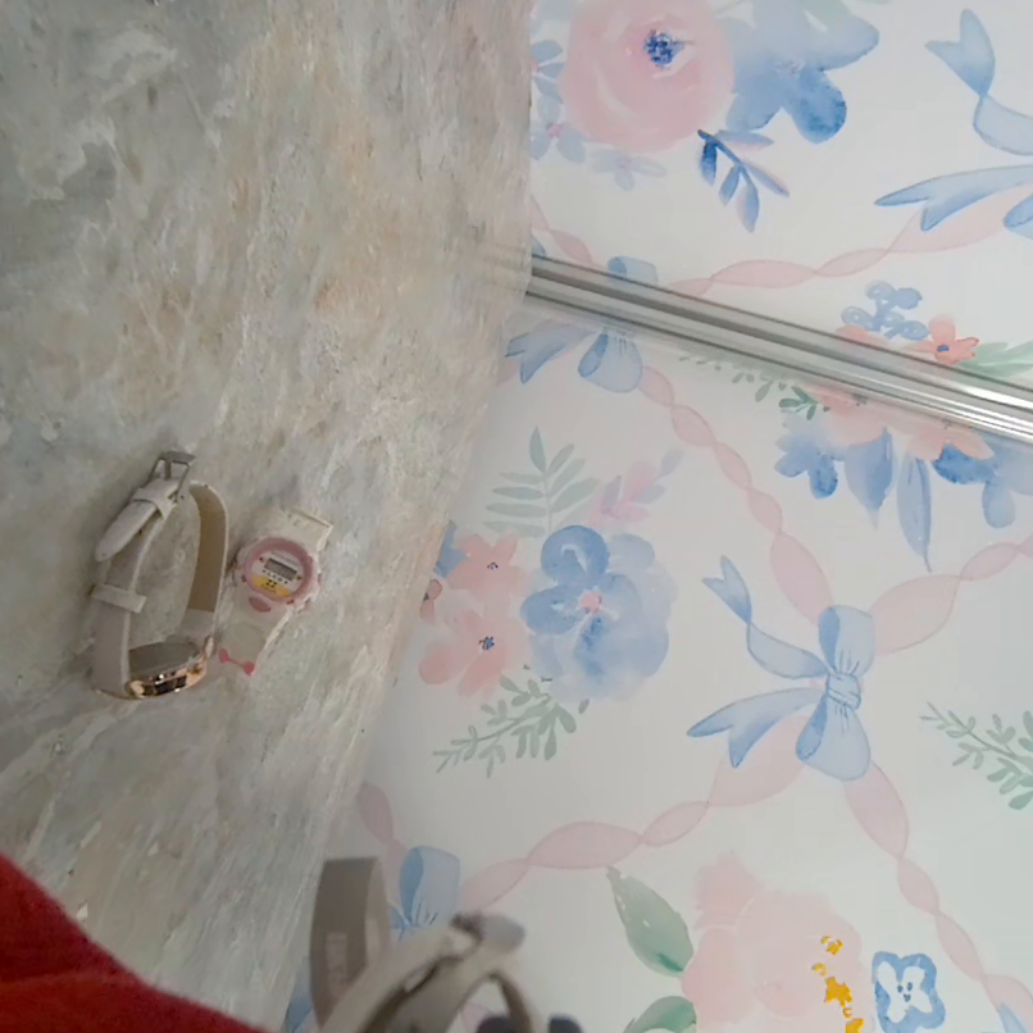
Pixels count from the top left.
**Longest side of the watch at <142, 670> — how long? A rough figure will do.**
~3 in

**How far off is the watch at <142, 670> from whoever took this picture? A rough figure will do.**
~10 in

